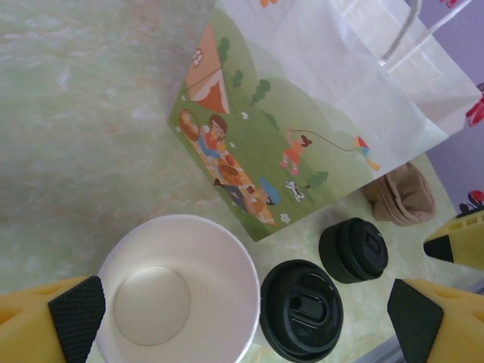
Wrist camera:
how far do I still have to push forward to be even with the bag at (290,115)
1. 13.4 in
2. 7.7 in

2

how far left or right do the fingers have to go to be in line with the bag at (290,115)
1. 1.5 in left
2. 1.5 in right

2

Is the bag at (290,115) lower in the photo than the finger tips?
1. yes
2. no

2

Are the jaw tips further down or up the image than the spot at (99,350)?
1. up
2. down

1

